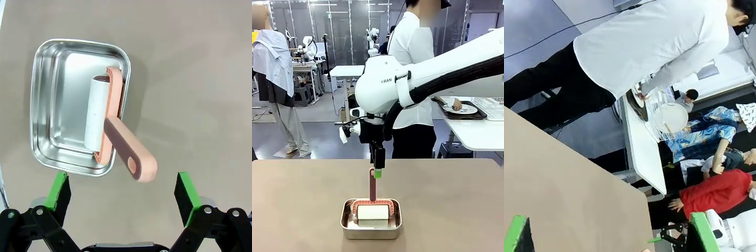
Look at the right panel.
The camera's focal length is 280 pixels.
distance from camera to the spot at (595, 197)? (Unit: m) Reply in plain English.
The depth of the spot at (595, 197) is 0.865 m.
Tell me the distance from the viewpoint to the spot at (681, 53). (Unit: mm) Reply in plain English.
The camera sees the spot at (681, 53) at a depth of 1136 mm.
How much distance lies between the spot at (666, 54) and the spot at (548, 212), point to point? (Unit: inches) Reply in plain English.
Measured point to point, the spot at (666, 54) and the spot at (548, 212) are 30.6 in apart.
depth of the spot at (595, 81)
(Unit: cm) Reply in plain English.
The spot at (595, 81) has a depth from the camera of 116.6 cm.
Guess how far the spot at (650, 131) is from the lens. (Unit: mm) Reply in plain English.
The camera sees the spot at (650, 131) at a depth of 1852 mm.
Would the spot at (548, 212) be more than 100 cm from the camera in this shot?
no
